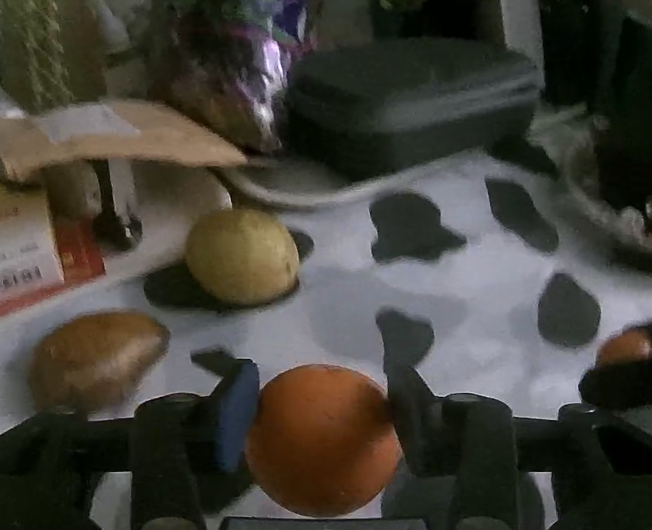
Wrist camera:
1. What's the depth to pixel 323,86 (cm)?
Approximately 37.0 centimetres
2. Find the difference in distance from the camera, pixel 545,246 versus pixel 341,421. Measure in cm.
Approximately 20.6 centimetres
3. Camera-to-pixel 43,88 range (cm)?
Approximately 35.9 centimetres
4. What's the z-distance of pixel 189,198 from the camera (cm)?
Approximately 37.1 centimetres
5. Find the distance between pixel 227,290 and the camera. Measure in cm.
Approximately 27.8 centimetres
